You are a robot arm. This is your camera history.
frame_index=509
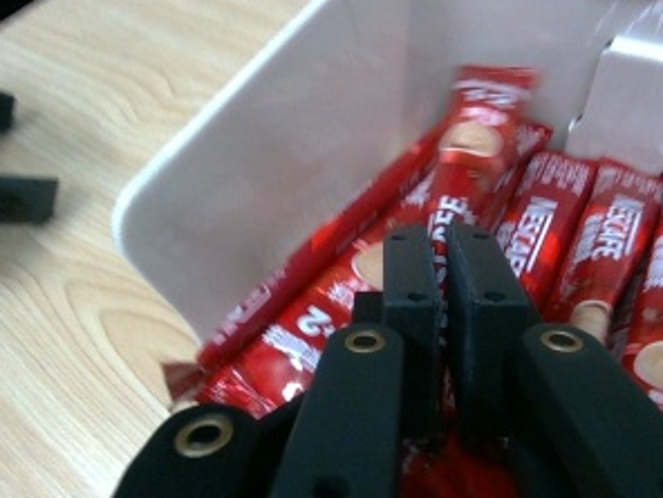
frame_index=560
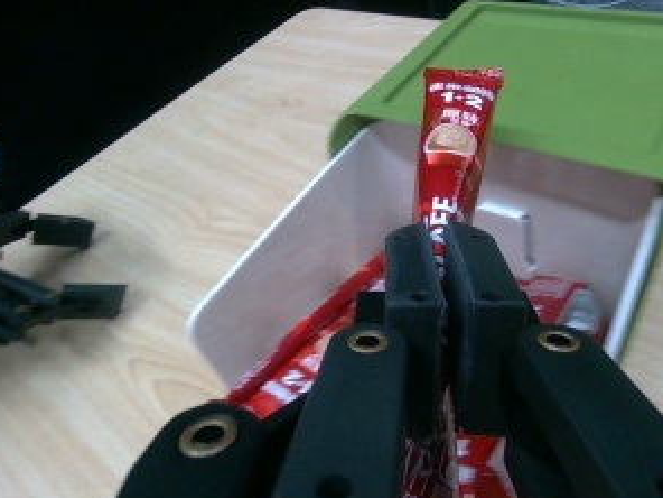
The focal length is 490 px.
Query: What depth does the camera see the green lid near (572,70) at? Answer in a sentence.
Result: Along the camera's viewing axis, the green lid near (572,70) is 209 millimetres out.
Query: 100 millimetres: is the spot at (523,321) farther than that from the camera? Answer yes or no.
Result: No.
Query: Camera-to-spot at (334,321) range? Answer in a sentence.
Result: In camera coordinates, the spot at (334,321) has a depth of 222 millimetres.
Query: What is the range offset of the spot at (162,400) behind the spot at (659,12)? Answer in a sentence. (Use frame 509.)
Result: Measured from the camera, the spot at (162,400) sits behind the spot at (659,12) by 74 millimetres.
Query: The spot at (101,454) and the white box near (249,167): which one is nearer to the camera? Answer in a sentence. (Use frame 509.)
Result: Out of the spot at (101,454) and the white box near (249,167), closest to the camera is the white box near (249,167).
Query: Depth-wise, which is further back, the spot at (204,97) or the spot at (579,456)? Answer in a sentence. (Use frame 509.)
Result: Of the spot at (204,97) and the spot at (579,456), the more distant from the viewpoint is the spot at (204,97).
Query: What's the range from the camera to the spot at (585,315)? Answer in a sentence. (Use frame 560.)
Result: The depth of the spot at (585,315) is 211 millimetres.
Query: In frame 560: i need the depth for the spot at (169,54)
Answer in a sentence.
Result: Looking through the camera, the spot at (169,54) is about 1042 millimetres away.
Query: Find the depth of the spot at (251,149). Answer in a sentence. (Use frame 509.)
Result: The camera's distance to the spot at (251,149) comes out to 113 millimetres.
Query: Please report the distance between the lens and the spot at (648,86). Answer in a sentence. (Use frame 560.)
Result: Along the camera's viewing axis, the spot at (648,86) is 187 millimetres out.
